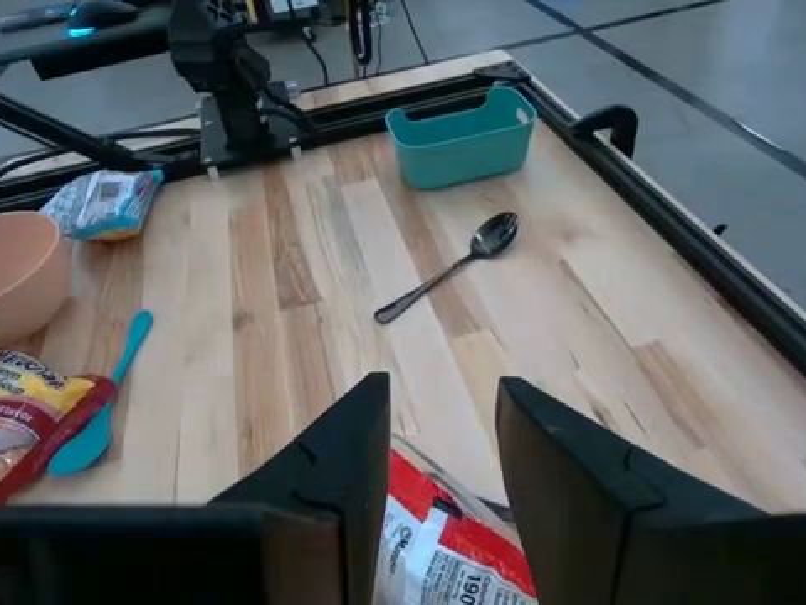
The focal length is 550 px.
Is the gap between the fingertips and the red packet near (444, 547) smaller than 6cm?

no

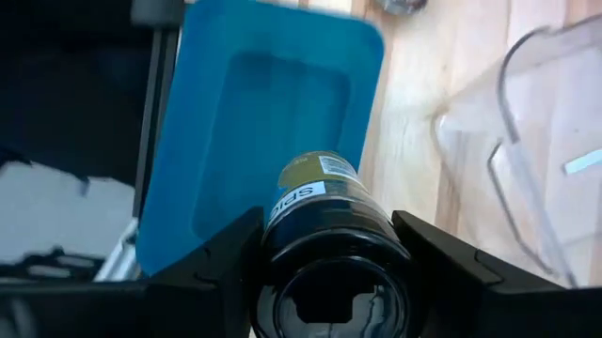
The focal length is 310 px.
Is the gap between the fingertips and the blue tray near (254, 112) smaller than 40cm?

yes

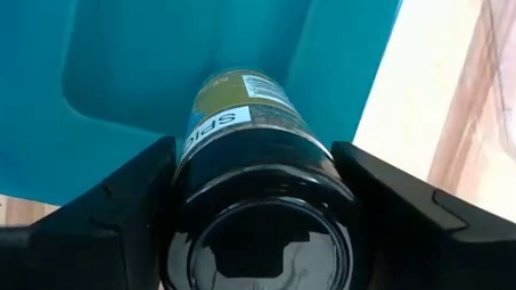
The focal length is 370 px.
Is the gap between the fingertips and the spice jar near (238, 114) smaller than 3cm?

yes

